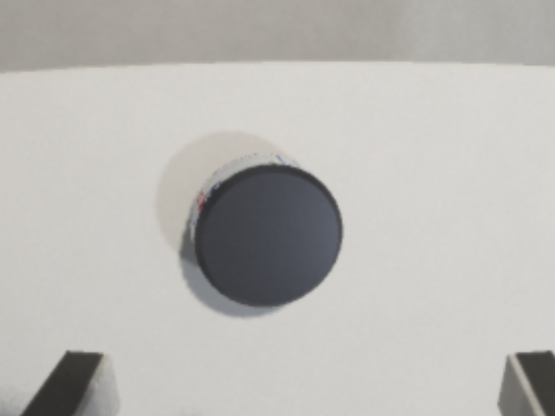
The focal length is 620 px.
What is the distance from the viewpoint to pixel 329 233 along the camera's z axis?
0.347 metres

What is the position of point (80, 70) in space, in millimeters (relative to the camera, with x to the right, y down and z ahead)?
(-110, -75, 327)

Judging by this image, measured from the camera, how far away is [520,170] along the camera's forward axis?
0.404m

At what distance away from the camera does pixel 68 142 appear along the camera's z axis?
1.103 feet

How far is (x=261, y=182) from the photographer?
0.330m

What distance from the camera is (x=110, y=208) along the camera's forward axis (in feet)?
1.155

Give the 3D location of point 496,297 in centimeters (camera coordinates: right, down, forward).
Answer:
(15.9, 6.6, 42.9)

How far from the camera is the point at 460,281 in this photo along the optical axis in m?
0.418

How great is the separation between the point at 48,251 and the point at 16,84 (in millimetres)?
99

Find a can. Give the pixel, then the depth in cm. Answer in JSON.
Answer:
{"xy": [265, 231], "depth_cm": 33.9}

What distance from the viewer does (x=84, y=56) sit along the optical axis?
1.147m

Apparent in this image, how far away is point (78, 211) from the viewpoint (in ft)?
1.144

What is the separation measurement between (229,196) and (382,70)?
0.401 feet
